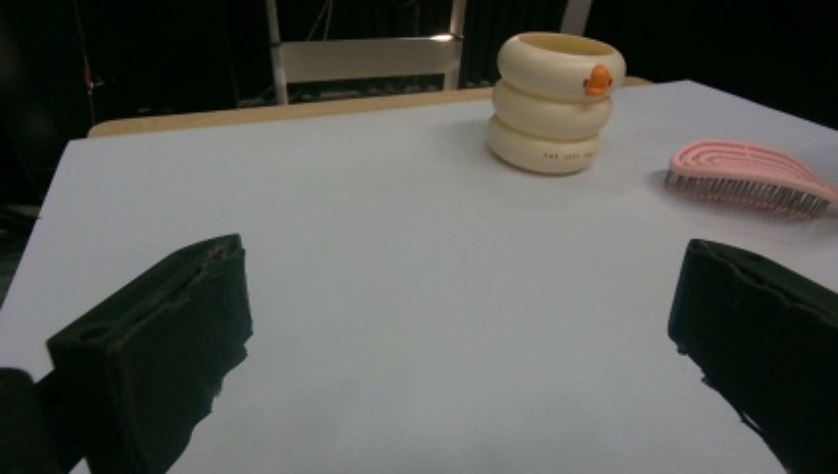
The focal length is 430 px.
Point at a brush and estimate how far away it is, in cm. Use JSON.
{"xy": [752, 178], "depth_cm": 33.8}
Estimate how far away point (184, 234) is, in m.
0.277
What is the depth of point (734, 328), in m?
0.073
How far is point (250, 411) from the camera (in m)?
0.183
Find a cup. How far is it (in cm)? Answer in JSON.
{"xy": [554, 103], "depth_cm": 33.7}
